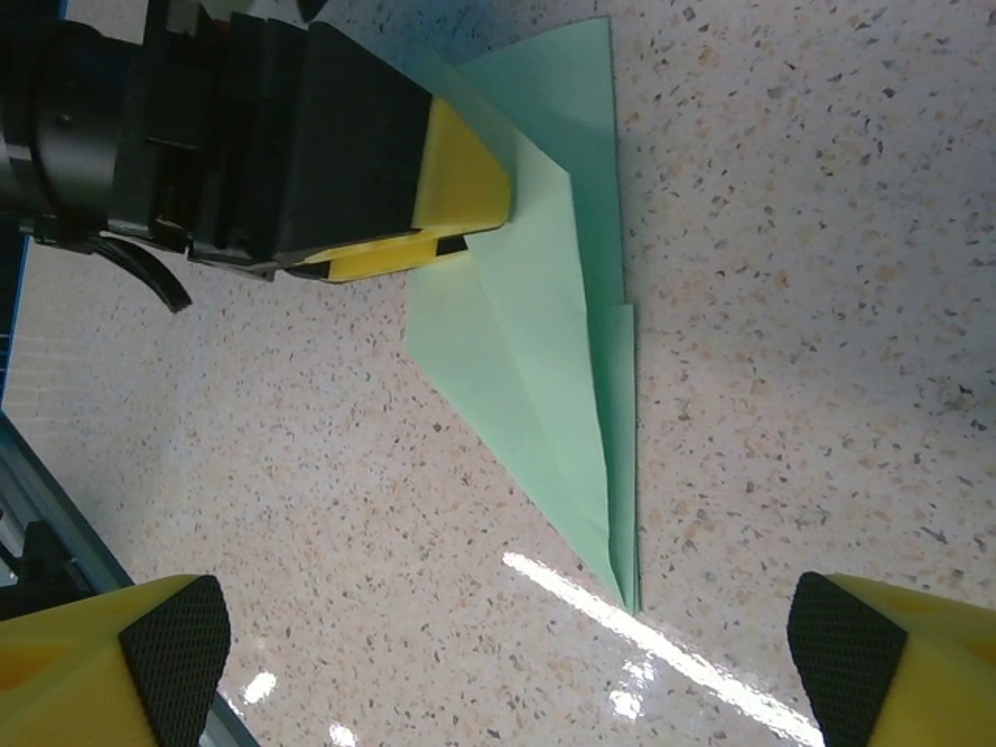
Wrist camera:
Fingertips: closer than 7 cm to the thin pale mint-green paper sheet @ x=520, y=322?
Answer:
No
